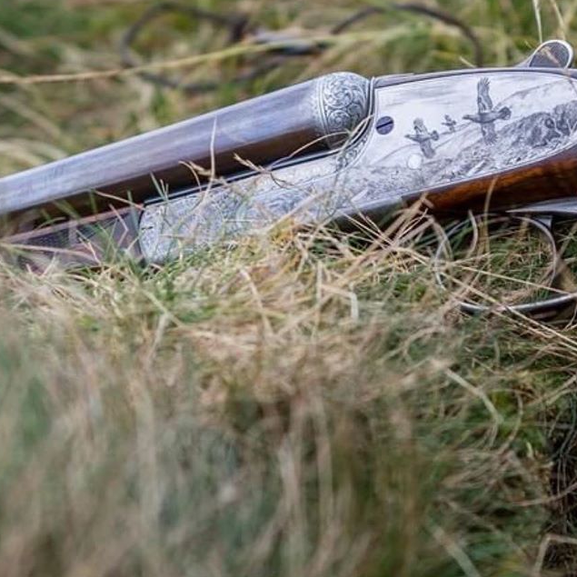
What depth would a depth sensor at the camera report for the black strap in grass? [inches] Leave out the unit.

31.9

